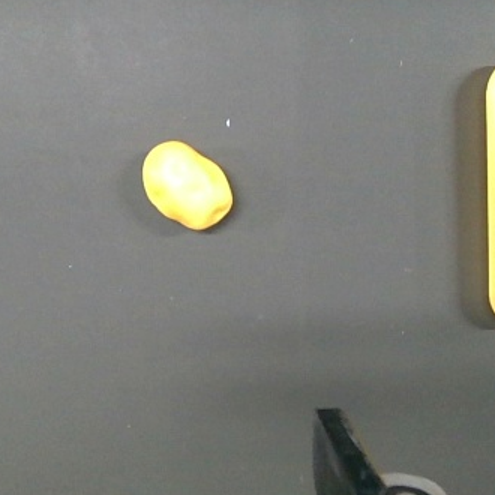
<question>Before the grasp: does the yellow potato fit within a 4.3 cm grip aperture? True or false?</question>
<answer>False</answer>
<question>I'd like the distance from the camera to the yellow potato. In centimeters, please.</question>
<answer>53.5 cm</answer>
<question>how long is the yellow potato
In centimeters, please.</question>
<answer>9.2 cm</answer>
